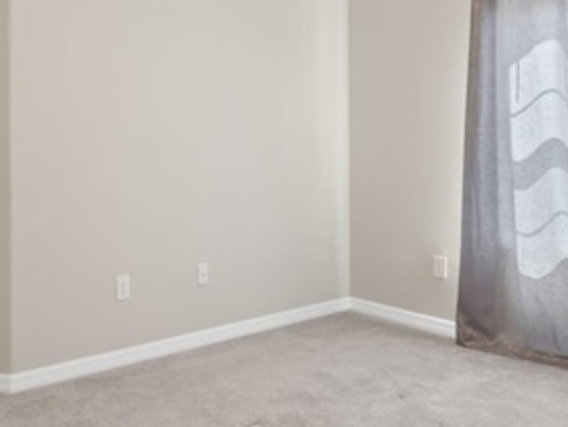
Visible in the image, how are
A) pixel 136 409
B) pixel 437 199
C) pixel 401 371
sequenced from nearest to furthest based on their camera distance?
pixel 136 409, pixel 401 371, pixel 437 199

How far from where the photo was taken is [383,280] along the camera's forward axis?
4456 millimetres

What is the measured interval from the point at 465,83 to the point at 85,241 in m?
2.28

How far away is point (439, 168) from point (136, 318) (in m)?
1.96

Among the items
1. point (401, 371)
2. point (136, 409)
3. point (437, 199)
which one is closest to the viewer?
point (136, 409)

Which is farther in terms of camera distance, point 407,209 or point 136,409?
point 407,209

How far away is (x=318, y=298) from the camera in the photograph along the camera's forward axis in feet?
14.6

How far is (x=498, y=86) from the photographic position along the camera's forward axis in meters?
3.74

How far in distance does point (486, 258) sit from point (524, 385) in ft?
2.37

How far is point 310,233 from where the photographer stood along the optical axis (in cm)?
437

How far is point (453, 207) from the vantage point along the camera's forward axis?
13.4ft

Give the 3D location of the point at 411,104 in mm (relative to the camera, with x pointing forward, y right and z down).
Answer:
(4183, 749, -675)

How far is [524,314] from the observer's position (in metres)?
3.79

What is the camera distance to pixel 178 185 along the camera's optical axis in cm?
360

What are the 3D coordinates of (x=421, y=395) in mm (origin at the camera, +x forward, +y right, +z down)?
(3206, 573, 783)

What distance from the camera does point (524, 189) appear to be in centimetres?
373

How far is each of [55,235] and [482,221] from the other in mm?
2282

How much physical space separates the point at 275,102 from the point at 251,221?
747 mm

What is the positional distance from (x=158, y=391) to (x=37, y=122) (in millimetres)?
1354

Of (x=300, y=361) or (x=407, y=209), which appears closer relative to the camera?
(x=300, y=361)

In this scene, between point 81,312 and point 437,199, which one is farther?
point 437,199

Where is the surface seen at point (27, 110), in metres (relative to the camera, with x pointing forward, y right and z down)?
(2.90, -1.19, -0.47)

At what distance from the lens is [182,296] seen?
3.67 m
